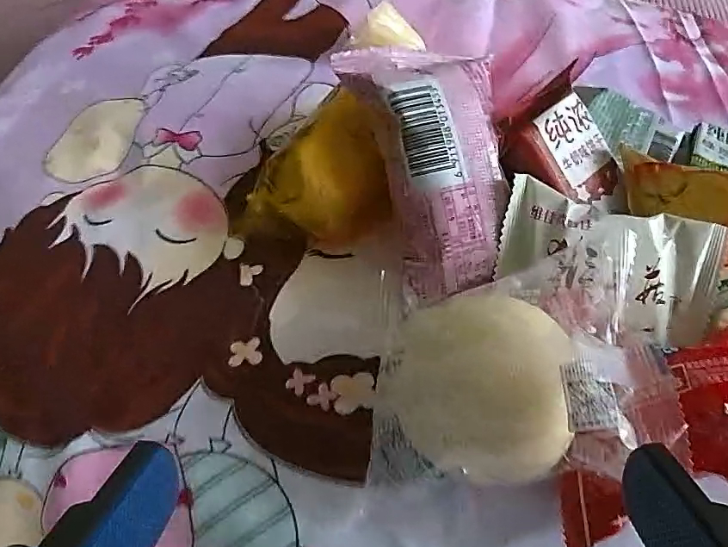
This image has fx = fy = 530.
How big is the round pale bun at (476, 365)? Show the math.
True size ≈ 5.3 cm
Edge pixels: (474, 480), (478, 291)
Size in pixels = √((478 - 474)² + (480 - 291)²) = 189 px
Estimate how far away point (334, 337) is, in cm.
19.7
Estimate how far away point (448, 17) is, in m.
0.314
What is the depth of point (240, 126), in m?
0.249
